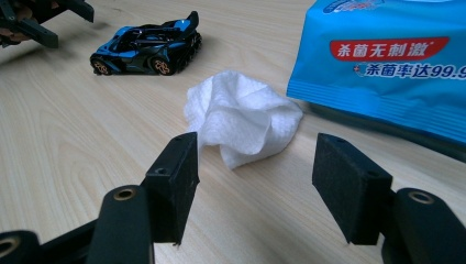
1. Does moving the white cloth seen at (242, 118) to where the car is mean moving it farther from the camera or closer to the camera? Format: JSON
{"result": "farther"}
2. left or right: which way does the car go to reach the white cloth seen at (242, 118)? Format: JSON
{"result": "right"}
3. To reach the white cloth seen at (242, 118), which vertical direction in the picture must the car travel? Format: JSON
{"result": "down"}
